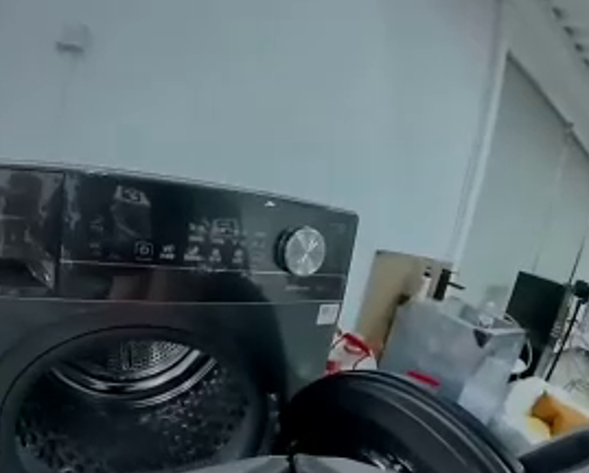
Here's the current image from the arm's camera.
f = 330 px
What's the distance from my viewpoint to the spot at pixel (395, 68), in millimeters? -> 1489 millimeters.
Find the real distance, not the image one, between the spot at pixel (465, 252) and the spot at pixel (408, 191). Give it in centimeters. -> 87.4 centimeters.
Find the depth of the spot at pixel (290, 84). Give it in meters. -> 1.258 meters.
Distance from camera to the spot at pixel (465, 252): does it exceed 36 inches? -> Yes.
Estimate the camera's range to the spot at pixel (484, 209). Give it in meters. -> 2.215 meters.
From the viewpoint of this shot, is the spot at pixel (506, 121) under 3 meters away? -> Yes.
